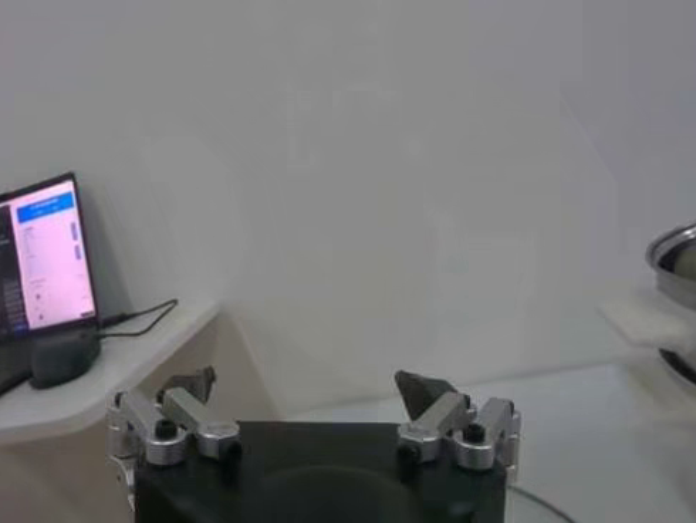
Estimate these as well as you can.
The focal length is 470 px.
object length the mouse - 0.078 m
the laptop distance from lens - 0.769 m
